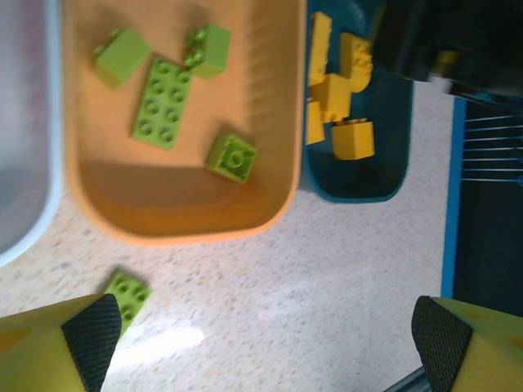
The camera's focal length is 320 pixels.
will need to grip the green brick @ (162, 105), how wide is it
Reply in plain English. The green brick @ (162, 105) has a width of 3.2 centimetres.
What would you say the width of the yellow lego @ (353, 136) is? Reply in plain English. The yellow lego @ (353, 136) is approximately 4.4 centimetres in width.
Out of the dark teal tray @ (371, 180) and the orange tray @ (148, 195), which one is the farther away? Reply in plain English. Ranking the dark teal tray @ (371, 180) and the orange tray @ (148, 195) by depth, the farther comes out as the dark teal tray.
how long the green brick @ (162, 105) in real life
Reply in plain English. Judging from the image, the green brick @ (162, 105) is about 6.4 centimetres long.
Distance of the yellow lego @ (353, 136) from the lens? Reply in plain English. In this image, the depth of the yellow lego @ (353, 136) is roughly 34.7 centimetres.
Now find how far the green brick @ (162, 105) is from the orange tray @ (148, 195). Reply in plain English. distance from the orange tray @ (148, 195) to the green brick @ (162, 105) is roughly 7.0 centimetres
